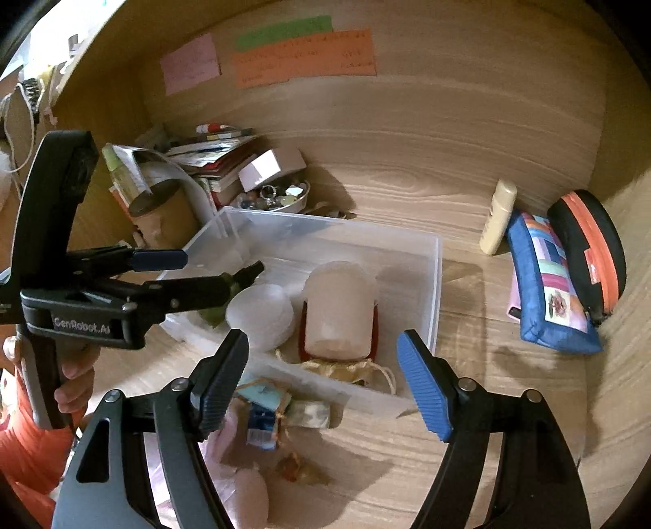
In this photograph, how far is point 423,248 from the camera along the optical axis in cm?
23.3

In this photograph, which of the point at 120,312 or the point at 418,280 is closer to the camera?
the point at 120,312

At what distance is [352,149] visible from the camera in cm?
32.0

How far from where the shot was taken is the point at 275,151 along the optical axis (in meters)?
0.30

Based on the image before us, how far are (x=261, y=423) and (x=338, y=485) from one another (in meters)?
0.08

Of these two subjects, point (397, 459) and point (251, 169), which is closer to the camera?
point (397, 459)

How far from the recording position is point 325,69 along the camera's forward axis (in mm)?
245

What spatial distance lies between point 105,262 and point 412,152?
353 mm

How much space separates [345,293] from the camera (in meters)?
0.20

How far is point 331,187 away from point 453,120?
209 mm

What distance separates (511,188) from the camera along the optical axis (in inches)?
8.60

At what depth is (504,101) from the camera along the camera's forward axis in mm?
185

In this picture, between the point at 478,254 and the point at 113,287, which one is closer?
the point at 113,287

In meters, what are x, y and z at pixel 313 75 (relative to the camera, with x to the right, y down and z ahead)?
(-0.011, -0.255, 0.256)

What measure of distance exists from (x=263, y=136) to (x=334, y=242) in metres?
0.22

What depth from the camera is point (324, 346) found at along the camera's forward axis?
7.21 inches

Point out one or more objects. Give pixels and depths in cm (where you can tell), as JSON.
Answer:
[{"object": "cream tube", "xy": [497, 218], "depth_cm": 24.6}, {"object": "blue pouch", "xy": [549, 281]}, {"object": "white tub", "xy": [340, 309], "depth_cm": 19.1}, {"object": "paper notes", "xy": [303, 57], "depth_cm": 23.9}]

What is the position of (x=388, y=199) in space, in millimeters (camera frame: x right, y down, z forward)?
(99, -106, 353)
